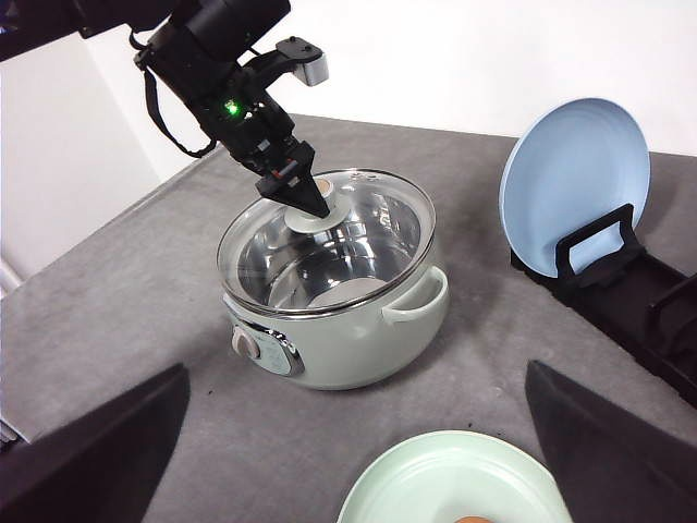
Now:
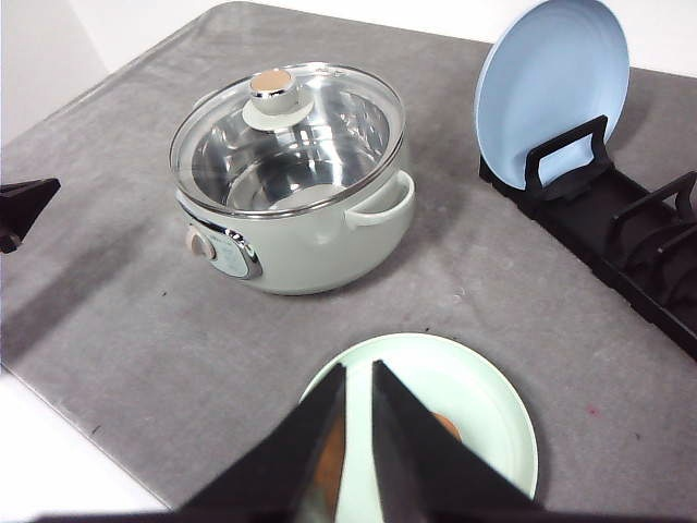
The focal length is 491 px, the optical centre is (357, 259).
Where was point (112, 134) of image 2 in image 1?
[163, 238]
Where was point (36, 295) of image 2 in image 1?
[89, 396]
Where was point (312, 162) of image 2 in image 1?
[348, 258]
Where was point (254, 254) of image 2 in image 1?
[295, 351]
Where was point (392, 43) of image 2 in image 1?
[418, 142]
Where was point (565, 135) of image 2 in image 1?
[593, 224]
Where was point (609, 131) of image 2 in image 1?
[636, 217]
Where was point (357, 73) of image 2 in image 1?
[389, 176]
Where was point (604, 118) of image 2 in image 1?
[630, 206]
